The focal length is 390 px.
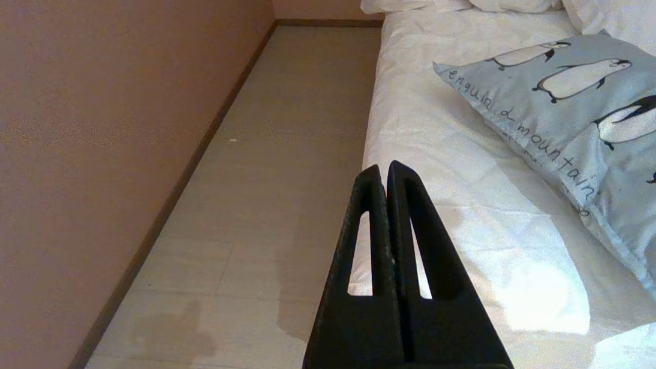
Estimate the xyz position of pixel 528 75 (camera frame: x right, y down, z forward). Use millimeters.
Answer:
(323, -175, 610)

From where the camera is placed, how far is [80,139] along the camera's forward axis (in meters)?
0.975

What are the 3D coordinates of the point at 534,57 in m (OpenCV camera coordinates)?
(0.343, -0.211, 0.629)

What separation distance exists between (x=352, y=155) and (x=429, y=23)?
2.028ft

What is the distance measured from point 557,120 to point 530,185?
0.107m

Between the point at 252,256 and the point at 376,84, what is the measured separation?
2.184ft

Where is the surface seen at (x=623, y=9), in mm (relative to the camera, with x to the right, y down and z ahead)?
(673, -398, 850)

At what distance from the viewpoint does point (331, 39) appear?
229.2 centimetres

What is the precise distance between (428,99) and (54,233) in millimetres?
883

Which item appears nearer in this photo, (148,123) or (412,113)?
(412,113)

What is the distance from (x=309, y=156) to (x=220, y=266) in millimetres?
564

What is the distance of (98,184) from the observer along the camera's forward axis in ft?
3.414

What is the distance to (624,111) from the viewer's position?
0.499 m

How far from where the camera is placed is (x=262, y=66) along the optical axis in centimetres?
210.1

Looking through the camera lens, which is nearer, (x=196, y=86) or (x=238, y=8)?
(x=196, y=86)

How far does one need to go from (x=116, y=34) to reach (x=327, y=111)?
901mm

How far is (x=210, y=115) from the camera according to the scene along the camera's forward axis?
1.665 m

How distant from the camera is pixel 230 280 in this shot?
1187 mm

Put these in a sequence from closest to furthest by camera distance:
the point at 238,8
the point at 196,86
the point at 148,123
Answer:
the point at 148,123
the point at 196,86
the point at 238,8

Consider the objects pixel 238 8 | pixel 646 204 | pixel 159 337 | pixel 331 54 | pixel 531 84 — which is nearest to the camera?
pixel 646 204

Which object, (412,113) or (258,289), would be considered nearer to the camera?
(412,113)

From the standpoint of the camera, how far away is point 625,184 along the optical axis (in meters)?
0.457

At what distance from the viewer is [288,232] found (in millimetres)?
1301
